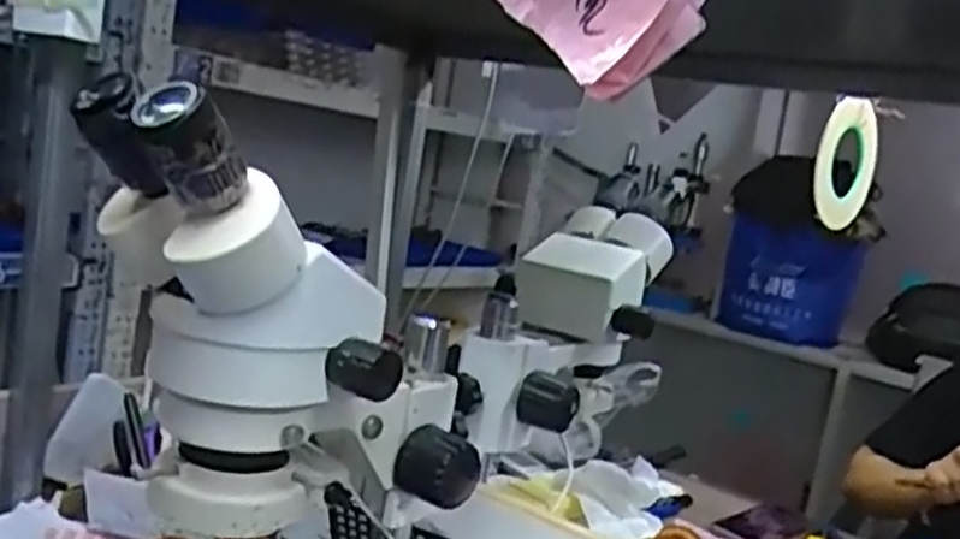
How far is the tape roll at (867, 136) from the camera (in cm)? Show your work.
Endpoints: (860, 97), (830, 230)
True size ≈ 15.0 cm
Size in the image = sqrt((860 - 830)^2 + (230 - 97)^2) = 136 px
Focal length ≈ 900 px
Depth = focal length * true size / size in the image = 900 * 15.0 / 136 = 99.3 cm
